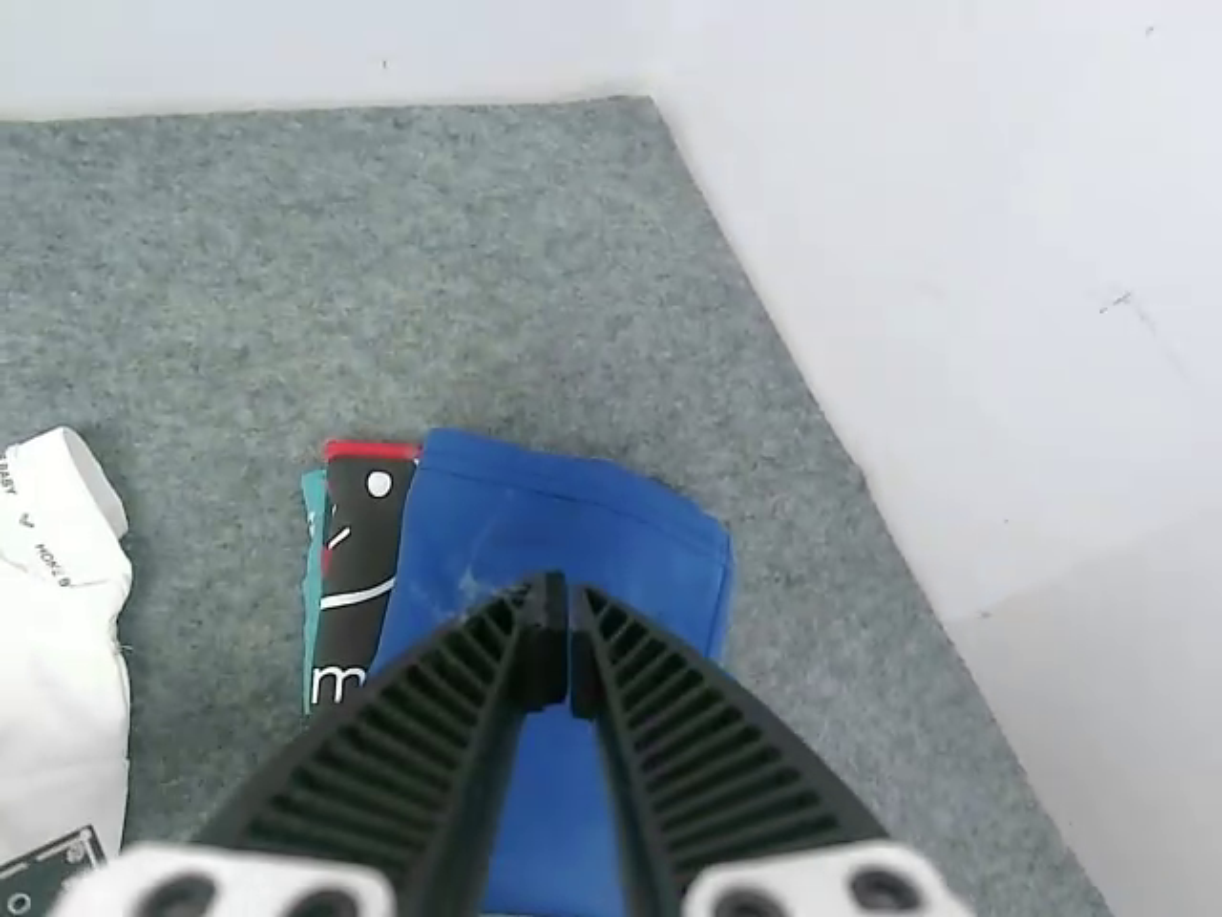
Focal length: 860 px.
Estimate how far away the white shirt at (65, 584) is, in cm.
32.9
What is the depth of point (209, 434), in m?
0.389
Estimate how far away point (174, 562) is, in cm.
36.0
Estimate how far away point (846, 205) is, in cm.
48.2
